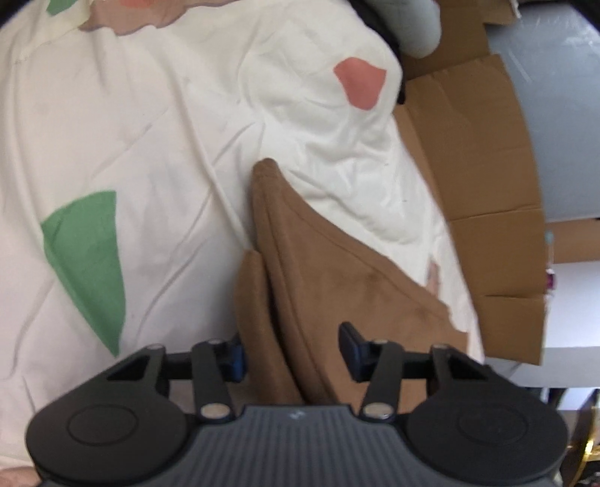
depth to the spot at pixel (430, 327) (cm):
33
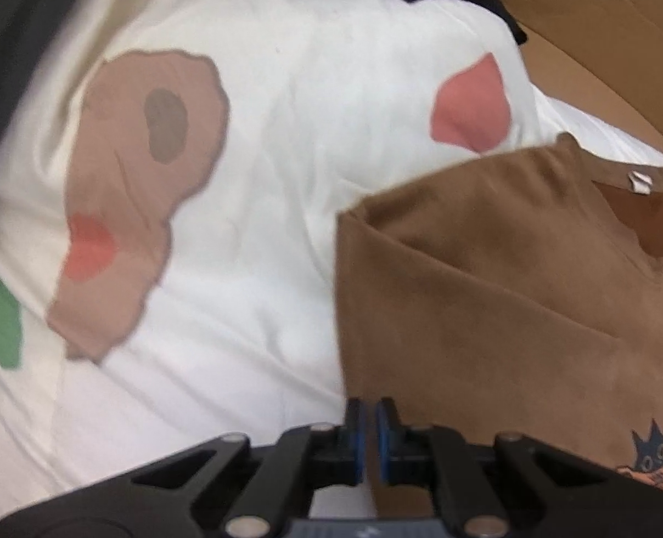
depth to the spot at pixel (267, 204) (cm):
18
